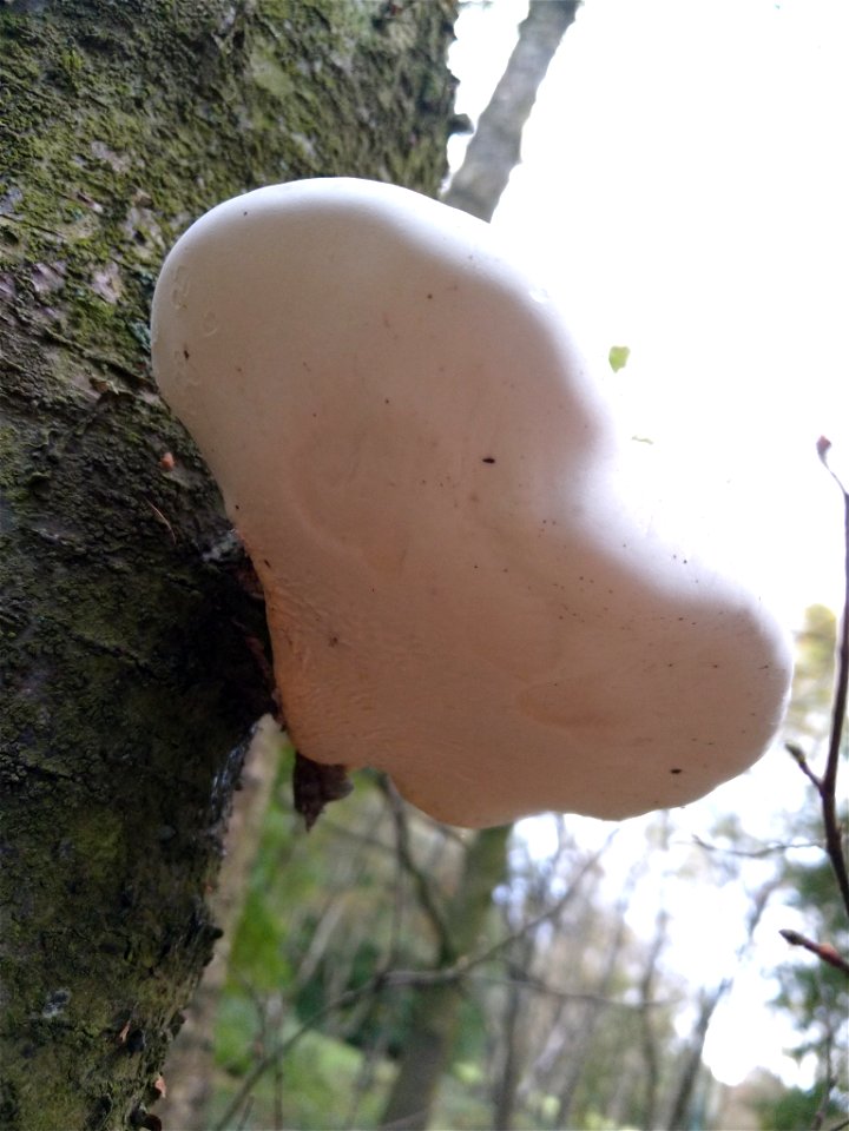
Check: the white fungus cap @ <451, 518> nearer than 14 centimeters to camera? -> no
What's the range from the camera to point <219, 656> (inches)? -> approx. 10.7 inches
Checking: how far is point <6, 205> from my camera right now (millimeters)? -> approx. 263 millimeters
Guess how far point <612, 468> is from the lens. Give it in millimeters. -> approx. 236 millimeters
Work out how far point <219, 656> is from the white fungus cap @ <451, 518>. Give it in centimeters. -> approx. 6.9 centimeters
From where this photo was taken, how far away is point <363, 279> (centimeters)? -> approx. 22.8 centimeters
